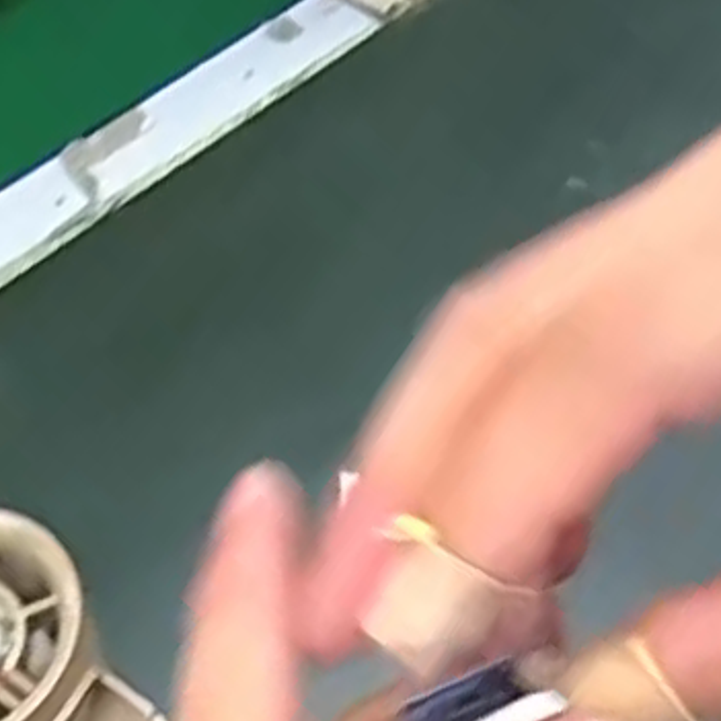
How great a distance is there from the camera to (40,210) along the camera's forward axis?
1.356 ft

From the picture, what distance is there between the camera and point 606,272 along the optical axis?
0.15 m

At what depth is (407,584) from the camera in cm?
14.1

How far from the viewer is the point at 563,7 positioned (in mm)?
475

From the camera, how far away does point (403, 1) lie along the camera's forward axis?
47.3cm

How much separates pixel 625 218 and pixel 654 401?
0.03 metres

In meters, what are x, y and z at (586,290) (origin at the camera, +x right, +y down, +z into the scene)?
(0.029, -0.009, 0.152)

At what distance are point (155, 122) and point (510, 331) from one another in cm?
30.6

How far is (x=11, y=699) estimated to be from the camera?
0.26m

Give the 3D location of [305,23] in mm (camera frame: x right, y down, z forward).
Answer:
(-22, -135, 474)

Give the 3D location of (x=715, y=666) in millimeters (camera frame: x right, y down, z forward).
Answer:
(48, 41, 163)

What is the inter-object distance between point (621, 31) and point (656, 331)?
0.36m

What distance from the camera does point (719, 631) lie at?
6.42 inches

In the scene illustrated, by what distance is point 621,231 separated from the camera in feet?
0.52

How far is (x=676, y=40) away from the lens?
0.46m
